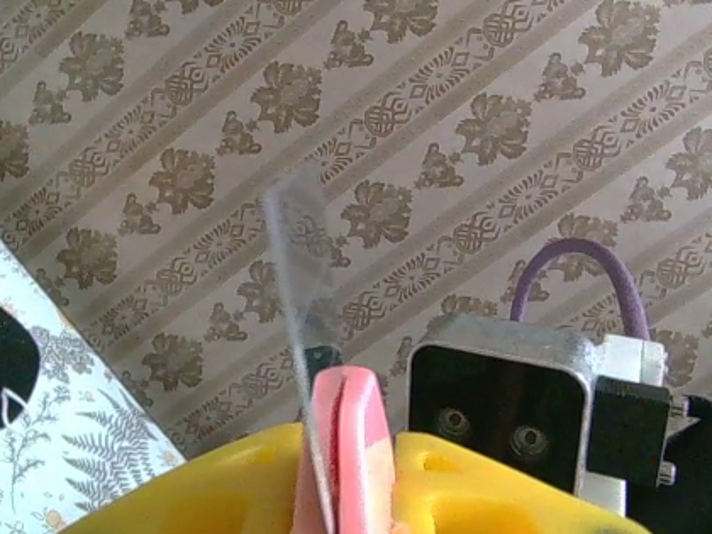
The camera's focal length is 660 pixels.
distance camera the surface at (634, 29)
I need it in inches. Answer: The depth is 22.7 in.
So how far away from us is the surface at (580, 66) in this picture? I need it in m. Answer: About 0.590 m.
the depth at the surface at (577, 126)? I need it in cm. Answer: The depth is 60.5 cm.
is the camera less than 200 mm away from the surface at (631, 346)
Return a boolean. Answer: True
